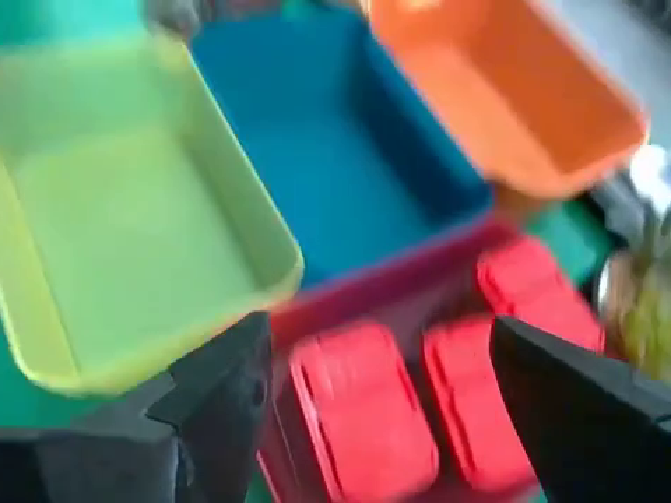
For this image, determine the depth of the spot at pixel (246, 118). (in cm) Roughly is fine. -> 35
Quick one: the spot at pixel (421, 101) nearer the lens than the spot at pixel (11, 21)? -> yep
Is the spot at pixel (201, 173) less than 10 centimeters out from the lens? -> nope
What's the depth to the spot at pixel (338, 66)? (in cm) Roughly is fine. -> 35
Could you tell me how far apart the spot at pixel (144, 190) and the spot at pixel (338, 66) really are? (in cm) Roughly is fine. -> 17
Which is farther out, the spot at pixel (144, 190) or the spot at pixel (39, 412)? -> spot at pixel (144, 190)
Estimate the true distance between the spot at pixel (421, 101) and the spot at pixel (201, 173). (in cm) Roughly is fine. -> 16
